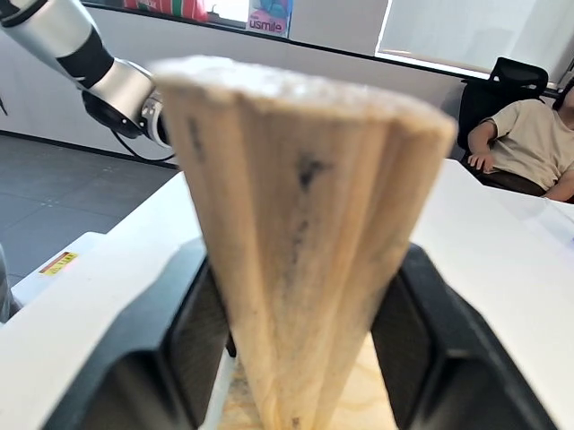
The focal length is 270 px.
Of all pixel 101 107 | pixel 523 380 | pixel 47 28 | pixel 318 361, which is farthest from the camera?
pixel 101 107

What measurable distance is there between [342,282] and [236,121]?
42 mm

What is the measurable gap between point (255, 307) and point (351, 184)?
3.7 cm

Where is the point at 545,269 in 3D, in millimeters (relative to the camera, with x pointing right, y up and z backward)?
(382, -62, -406)

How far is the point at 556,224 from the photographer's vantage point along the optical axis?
1.759 ft

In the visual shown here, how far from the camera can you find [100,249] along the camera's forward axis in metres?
0.318

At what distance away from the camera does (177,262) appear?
0.066m

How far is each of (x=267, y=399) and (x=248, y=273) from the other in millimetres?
56

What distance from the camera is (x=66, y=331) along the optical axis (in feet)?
0.769

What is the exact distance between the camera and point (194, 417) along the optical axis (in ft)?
0.204

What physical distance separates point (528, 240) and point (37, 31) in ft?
2.369

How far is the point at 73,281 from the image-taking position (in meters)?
0.277

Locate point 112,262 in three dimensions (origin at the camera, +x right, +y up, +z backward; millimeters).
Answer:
(-200, -38, -306)

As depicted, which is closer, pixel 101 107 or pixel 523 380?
pixel 523 380

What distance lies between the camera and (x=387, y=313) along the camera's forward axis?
65 millimetres

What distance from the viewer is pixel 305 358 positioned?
76 millimetres

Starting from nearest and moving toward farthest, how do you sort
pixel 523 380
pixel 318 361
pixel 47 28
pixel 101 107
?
pixel 523 380 → pixel 318 361 → pixel 47 28 → pixel 101 107

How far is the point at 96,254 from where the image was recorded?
0.311 m

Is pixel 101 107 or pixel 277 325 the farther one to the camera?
pixel 101 107

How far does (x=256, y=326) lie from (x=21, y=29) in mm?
377

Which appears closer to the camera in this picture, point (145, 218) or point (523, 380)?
point (523, 380)

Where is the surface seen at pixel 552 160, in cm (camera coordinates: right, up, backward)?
(101.9, 26.2, -104.7)
